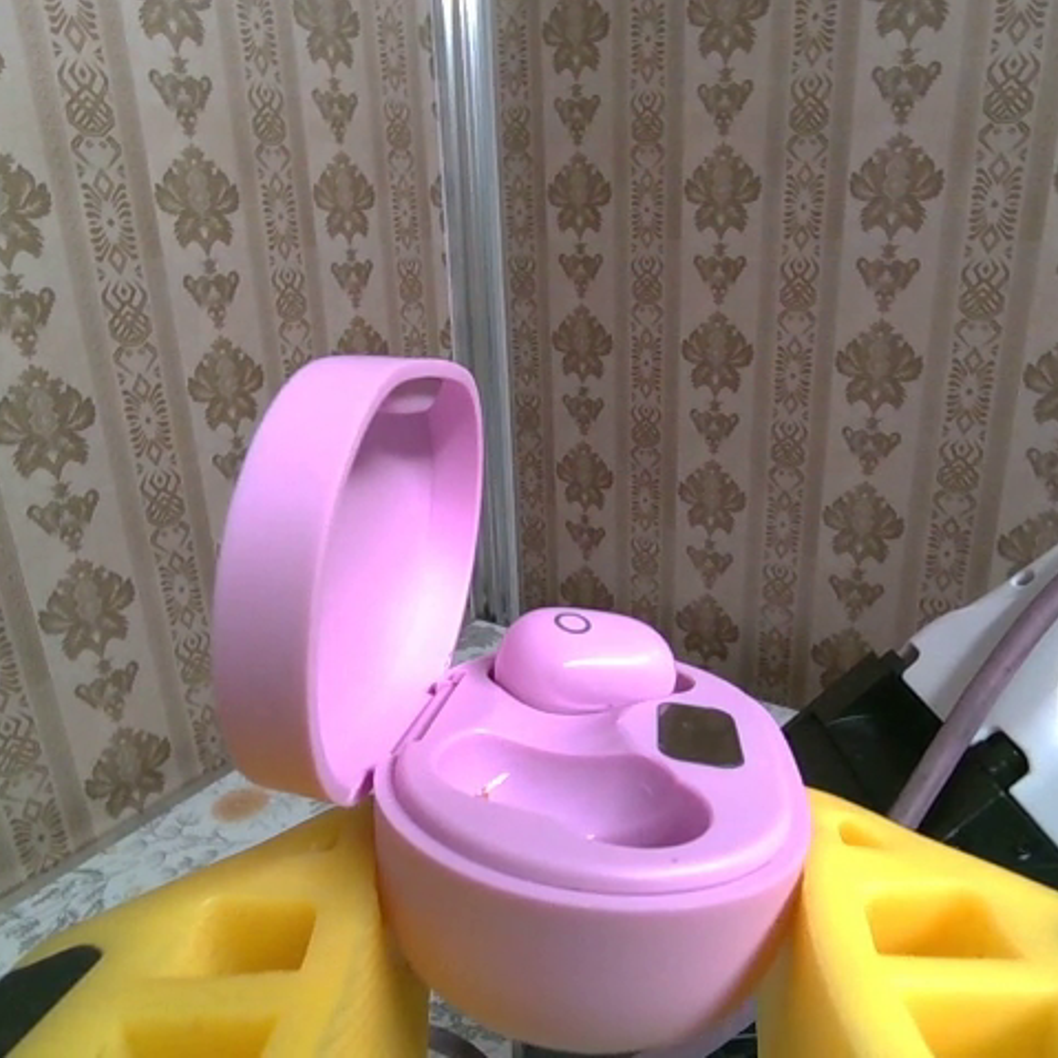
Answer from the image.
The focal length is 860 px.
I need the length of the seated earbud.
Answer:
Looks like 2.0 centimeters.
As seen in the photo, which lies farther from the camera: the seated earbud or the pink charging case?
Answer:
The seated earbud is the more distant one.
